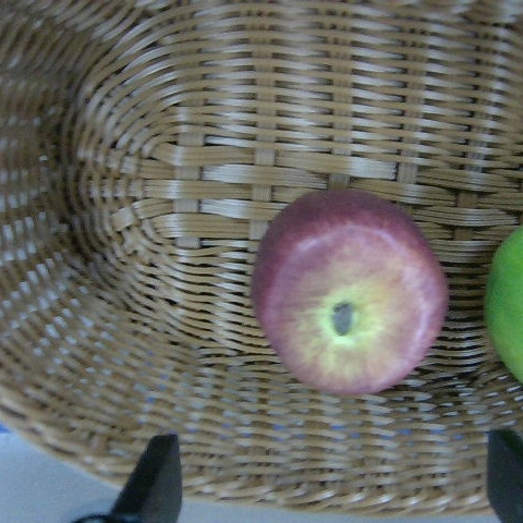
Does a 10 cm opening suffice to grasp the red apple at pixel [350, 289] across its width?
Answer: yes
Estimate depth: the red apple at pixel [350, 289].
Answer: approx. 0.174 m
